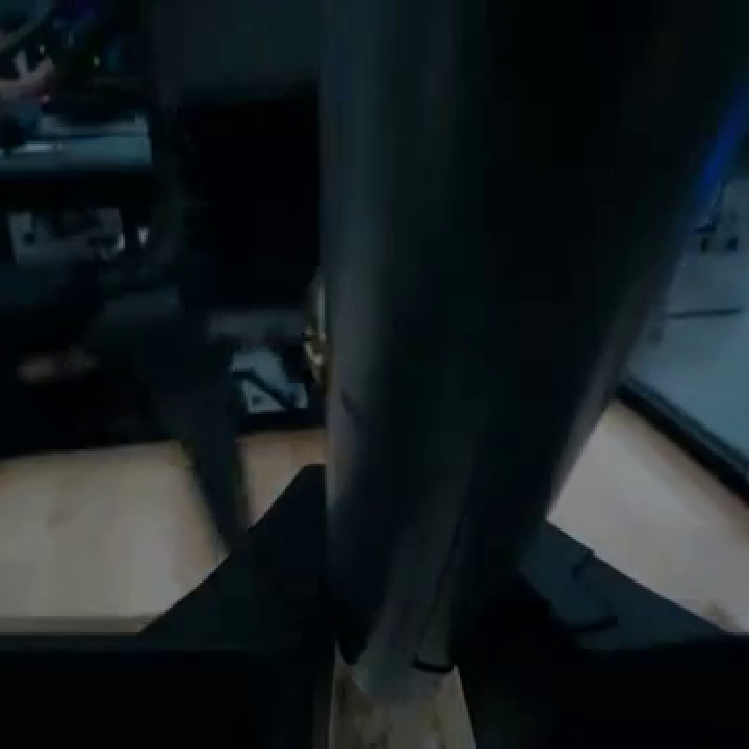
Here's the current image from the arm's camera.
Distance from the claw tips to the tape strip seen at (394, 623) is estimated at 0.038 m.
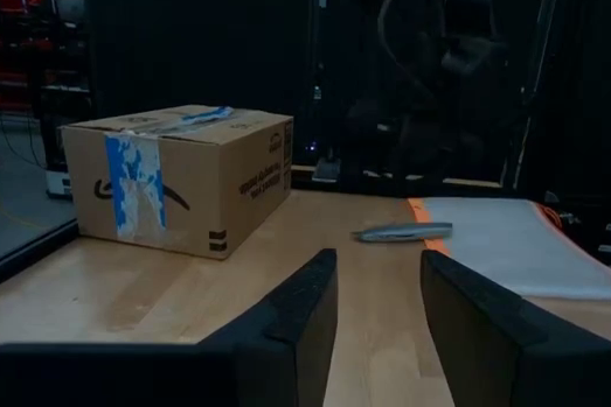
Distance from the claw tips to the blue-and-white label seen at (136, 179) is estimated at 0.430 m.
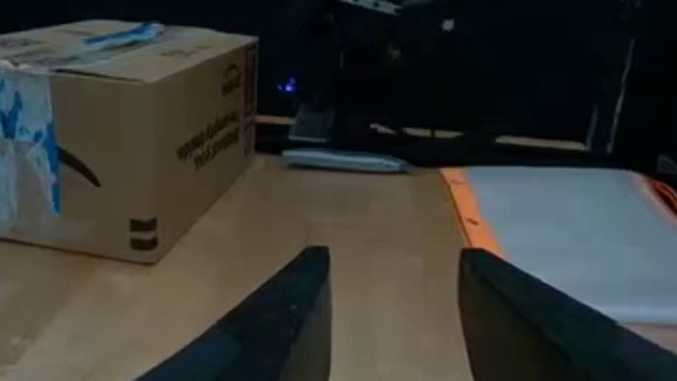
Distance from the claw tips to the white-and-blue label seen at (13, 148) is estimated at 0.433 m.
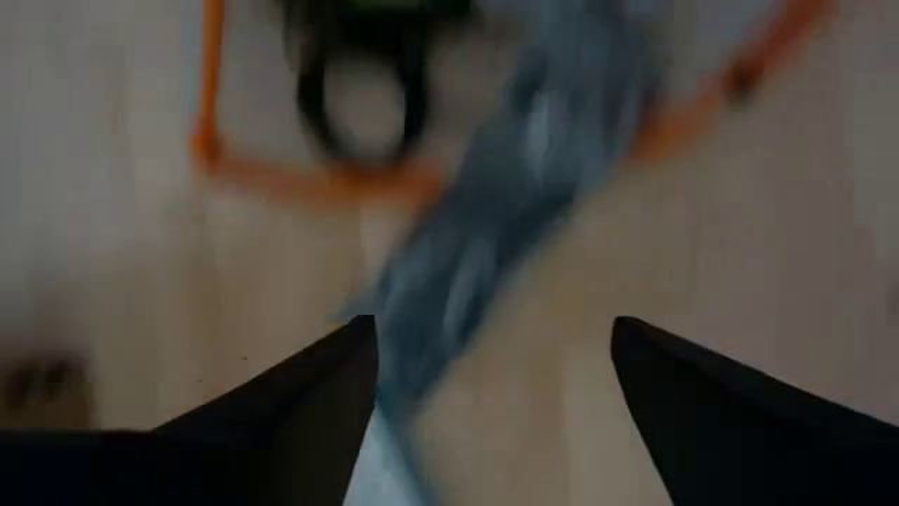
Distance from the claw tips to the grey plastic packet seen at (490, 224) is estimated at 0.113 m.
